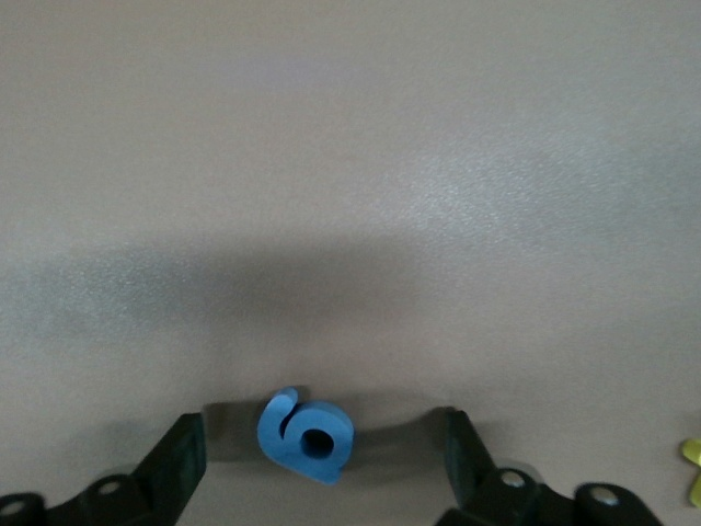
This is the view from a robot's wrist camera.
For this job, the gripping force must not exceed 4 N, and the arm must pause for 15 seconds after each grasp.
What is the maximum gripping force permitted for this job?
4 N
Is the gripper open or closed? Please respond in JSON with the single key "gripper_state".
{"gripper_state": "open"}
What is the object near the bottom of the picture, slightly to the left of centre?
It is a blue piece shaped like the numeral 6.
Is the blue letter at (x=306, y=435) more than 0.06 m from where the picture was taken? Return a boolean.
true
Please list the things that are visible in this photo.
Blue numeral 6, black gripper fingers, partial yellow object, grey surface
